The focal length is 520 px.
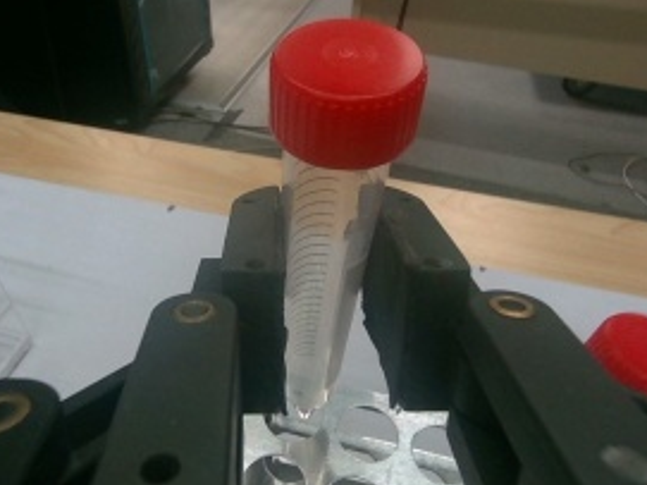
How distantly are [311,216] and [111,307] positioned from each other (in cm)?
23.7

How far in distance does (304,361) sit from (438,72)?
2.175 meters

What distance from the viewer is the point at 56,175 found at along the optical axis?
391mm

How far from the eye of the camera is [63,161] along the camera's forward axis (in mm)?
405

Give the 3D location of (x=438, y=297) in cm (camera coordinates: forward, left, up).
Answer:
(7.8, -1.7, -0.8)

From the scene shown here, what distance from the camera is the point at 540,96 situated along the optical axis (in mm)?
2017

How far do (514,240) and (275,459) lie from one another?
0.896ft

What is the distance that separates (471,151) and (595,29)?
498mm

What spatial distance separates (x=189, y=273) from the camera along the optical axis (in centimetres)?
30.1

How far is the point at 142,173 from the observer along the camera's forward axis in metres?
0.401

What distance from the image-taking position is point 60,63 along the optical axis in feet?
4.396

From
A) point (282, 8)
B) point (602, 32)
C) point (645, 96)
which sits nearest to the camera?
point (602, 32)

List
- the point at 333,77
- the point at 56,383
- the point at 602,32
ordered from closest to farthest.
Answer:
the point at 333,77 → the point at 56,383 → the point at 602,32

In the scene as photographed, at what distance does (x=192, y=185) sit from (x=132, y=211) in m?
0.069

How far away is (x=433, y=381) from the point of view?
0.278 feet

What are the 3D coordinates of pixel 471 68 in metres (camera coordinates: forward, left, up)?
(2.160, -0.602, 0.714)

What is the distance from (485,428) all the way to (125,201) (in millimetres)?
315

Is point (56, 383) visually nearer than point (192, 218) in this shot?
Yes

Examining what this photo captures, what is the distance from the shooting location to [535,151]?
171.6 cm

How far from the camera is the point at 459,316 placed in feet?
0.259

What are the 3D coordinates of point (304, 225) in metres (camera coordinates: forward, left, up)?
(0.077, 0.003, 0.002)

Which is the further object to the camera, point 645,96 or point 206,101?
point 645,96

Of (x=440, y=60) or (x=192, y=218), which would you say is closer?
(x=192, y=218)
